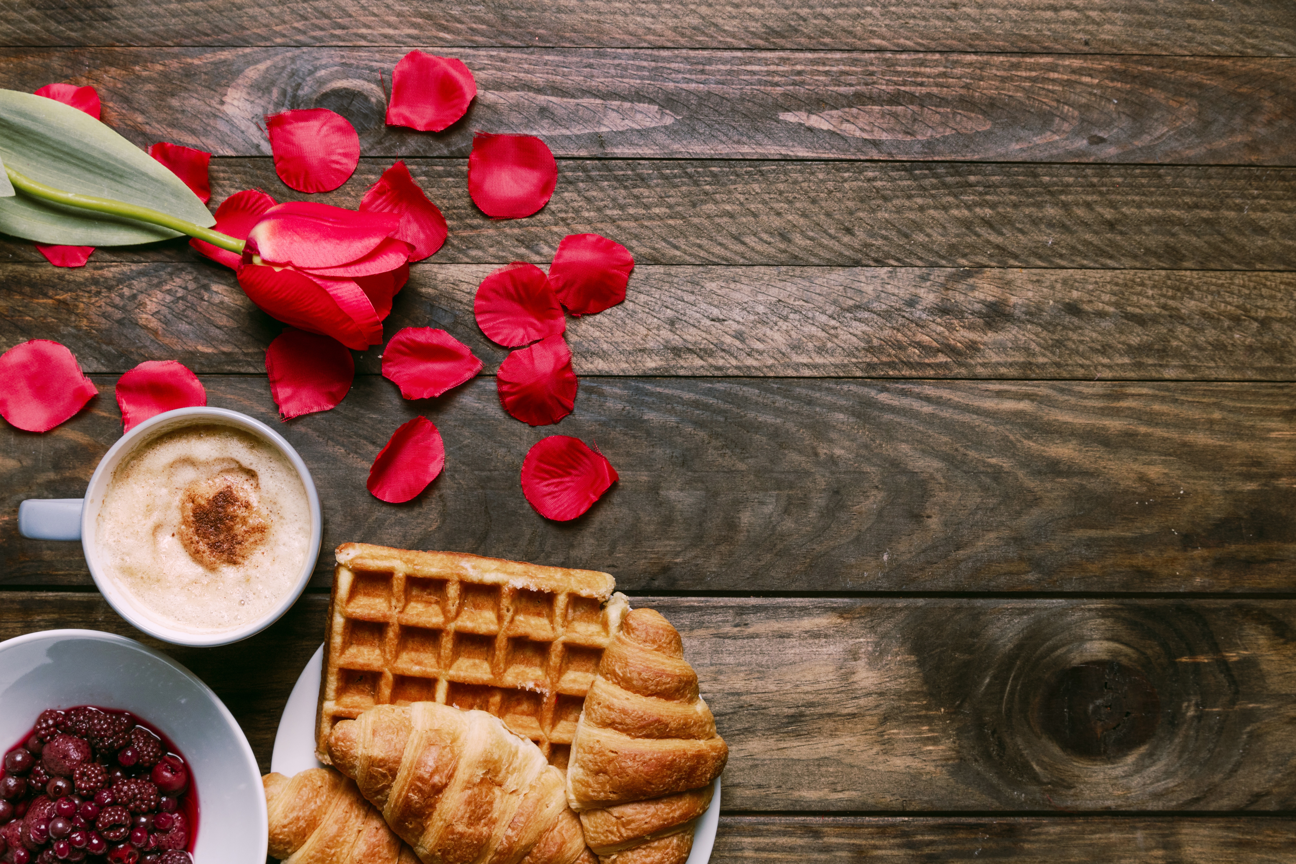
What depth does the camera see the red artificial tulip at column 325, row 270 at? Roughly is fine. 0.38 metres
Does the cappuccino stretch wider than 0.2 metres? no
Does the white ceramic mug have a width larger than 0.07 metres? yes
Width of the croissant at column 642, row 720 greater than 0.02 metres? yes
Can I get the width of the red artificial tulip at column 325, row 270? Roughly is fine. 0.05 metres
